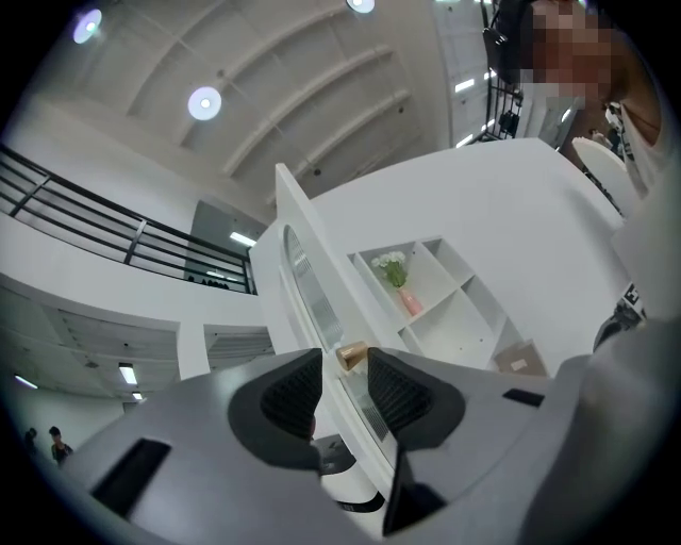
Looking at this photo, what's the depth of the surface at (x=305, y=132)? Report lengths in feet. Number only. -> 11.4
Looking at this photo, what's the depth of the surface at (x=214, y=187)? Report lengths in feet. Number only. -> 8.6
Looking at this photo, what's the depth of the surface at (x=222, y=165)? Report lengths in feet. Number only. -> 10.3
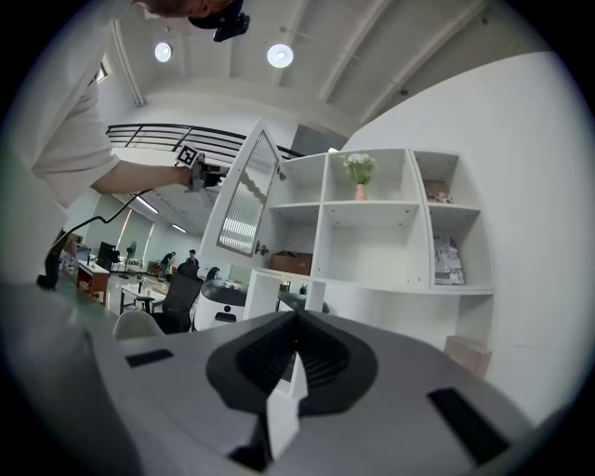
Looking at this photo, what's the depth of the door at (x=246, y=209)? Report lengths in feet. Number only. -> 1.7
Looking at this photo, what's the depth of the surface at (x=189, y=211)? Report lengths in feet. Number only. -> 10.9
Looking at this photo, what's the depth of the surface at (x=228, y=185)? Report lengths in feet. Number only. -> 1.3
